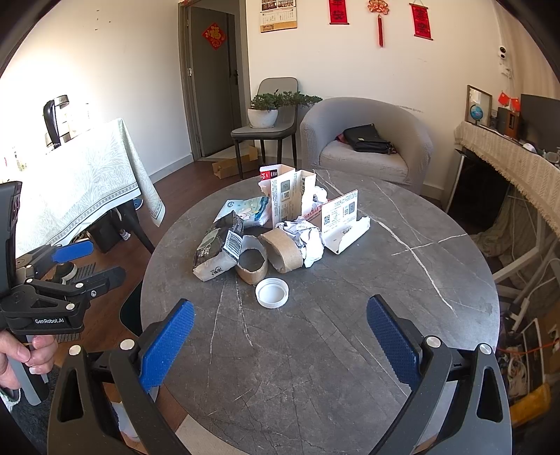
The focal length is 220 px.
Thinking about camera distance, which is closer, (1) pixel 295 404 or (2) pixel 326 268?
(1) pixel 295 404

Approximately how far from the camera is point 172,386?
0.13m

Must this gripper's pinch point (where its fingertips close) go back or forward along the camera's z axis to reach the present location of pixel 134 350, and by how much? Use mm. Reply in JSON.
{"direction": "back", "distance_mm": 70}

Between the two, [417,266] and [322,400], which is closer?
[322,400]

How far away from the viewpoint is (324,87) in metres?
1.32

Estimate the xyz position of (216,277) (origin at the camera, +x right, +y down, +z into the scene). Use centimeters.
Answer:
(-6.9, 4.5, 22.5)

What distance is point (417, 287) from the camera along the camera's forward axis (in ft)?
0.64

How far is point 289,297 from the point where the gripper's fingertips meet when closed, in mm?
76

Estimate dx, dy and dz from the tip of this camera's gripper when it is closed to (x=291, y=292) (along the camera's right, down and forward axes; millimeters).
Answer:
(10, 19, 77)

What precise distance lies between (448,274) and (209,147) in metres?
2.68

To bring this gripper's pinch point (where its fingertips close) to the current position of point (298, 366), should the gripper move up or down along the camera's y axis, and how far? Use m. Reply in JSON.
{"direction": "down", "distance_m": 0.066}

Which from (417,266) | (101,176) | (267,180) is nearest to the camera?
(417,266)

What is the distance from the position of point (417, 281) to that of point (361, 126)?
1396mm

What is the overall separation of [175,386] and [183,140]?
2.50 metres

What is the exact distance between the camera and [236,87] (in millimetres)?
2373

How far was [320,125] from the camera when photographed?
1.02 m

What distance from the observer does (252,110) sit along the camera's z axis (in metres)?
1.32

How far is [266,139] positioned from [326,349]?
4.454 ft

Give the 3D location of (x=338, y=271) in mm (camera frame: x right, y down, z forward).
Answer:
(64, 38, 225)

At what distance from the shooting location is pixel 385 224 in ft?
0.95

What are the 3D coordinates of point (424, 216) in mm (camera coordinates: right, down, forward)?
(244, -34, 304)

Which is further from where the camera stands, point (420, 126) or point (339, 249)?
point (420, 126)

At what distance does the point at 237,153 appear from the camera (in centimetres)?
148.6

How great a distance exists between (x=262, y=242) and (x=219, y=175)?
5.612 ft

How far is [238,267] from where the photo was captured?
0.21 m

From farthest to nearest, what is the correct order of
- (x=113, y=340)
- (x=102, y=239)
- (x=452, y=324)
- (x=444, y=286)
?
(x=102, y=239)
(x=113, y=340)
(x=444, y=286)
(x=452, y=324)

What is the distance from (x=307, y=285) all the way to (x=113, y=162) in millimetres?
700
